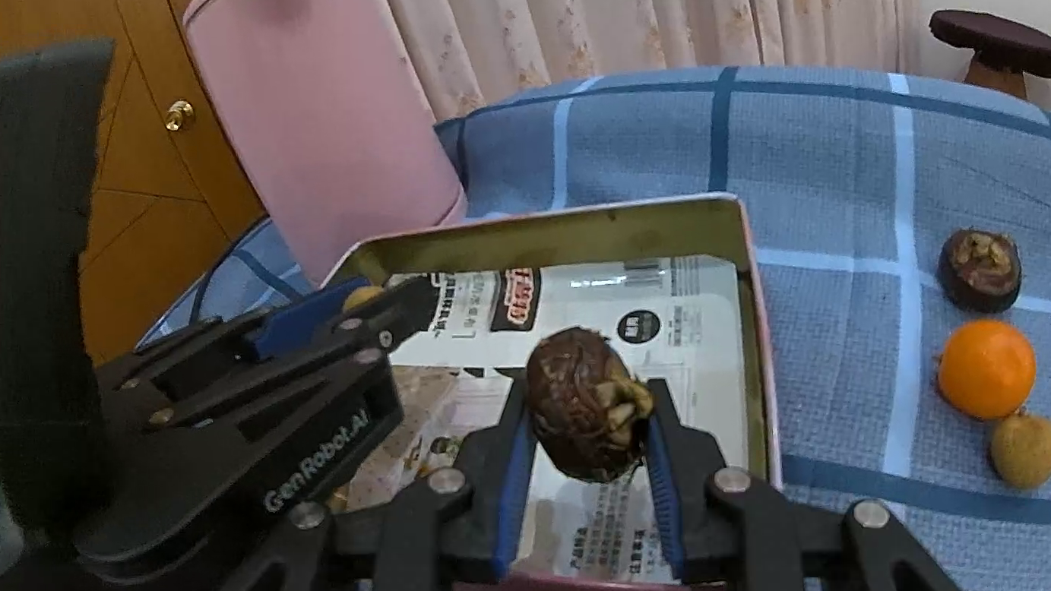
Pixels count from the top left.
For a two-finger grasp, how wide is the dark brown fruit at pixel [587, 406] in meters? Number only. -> 0.036
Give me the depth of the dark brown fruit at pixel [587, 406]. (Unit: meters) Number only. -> 0.099
